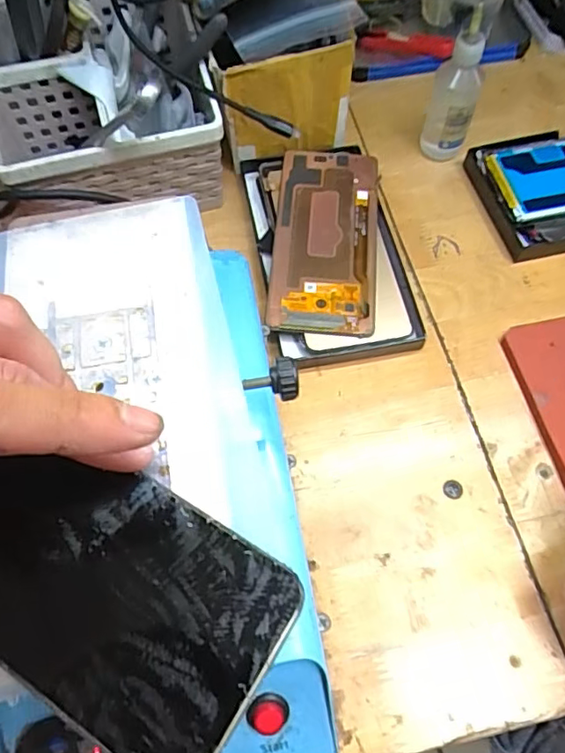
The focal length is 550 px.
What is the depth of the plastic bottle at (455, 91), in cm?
40.2
